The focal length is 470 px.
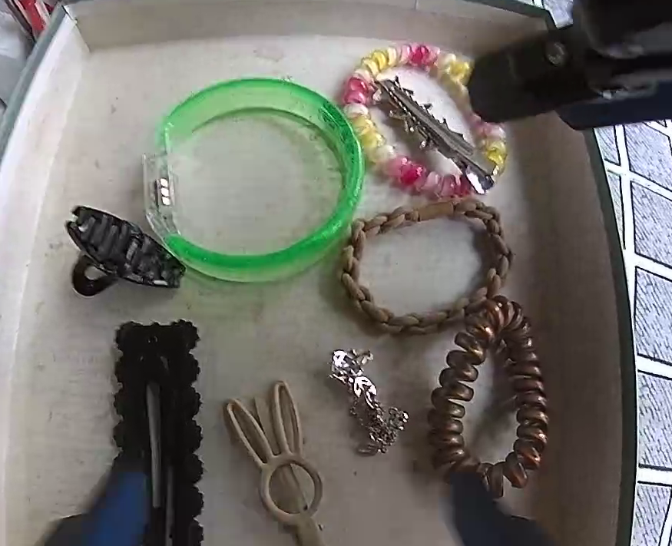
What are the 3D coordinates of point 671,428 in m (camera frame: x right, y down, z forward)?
(0.143, 0.058, 0.155)

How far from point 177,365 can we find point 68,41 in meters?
0.157

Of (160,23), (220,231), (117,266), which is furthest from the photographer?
(160,23)

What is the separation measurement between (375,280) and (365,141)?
0.173 ft

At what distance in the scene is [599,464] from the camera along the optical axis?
12.7 centimetres

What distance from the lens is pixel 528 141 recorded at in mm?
182

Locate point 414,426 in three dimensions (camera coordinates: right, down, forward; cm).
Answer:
(2.6, 4.8, 14.4)

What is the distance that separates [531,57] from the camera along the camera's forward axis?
9.4 centimetres

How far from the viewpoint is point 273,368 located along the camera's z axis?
14.7 centimetres

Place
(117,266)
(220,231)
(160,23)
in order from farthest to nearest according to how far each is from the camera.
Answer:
1. (160,23)
2. (220,231)
3. (117,266)

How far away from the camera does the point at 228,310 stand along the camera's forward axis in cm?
15.2

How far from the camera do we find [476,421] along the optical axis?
146mm

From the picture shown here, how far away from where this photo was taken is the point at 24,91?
0.147 meters

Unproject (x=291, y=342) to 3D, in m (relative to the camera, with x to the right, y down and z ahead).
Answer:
(-0.014, 0.022, 0.150)

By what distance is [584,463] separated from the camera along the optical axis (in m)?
0.134

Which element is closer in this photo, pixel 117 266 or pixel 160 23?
pixel 117 266

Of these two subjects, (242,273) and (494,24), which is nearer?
(242,273)

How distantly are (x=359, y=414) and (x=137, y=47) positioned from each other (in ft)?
0.609

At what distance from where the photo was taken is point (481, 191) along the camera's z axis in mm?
169

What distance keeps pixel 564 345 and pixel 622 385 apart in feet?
0.103

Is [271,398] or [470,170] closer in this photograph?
[271,398]

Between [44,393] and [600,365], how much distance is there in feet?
0.624
